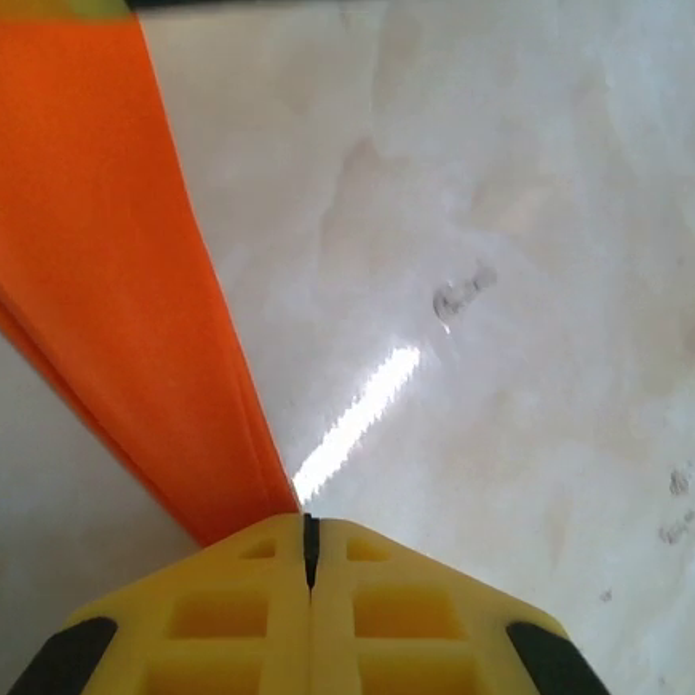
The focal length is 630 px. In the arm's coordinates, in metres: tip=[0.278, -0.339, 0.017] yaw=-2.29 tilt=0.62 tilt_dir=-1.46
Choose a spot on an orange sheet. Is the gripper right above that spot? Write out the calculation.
Orange sheet: at (15, 142)
Where the gripper would land: (302, 546)
Offset right in the image ≈ -0.040 m
Offset up in the image ≈ 0.057 m
Image right, in the arm's axes = (cos(yaw), sin(yaw)) = (cos(-2.29), sin(-2.29)) = (-0.659, -0.752)
Image up, in the arm's axes = (-sin(yaw), cos(yaw)) = (0.752, -0.659)
Move = offset right * image right + offset up * image up = -0.040 * (-0.659, -0.752) + 0.057 * (0.752, -0.659) = (0.069, -0.007) m
New position = tip + move = (0.278, -0.339) + (0.069, -0.007) = (0.347, -0.346) m
Distance to move = sqrt(0.069^2 + (-0.007)^2) = 0.069 m
Lined up (within 0.02 m)? 0.069 >= 0.02, so no
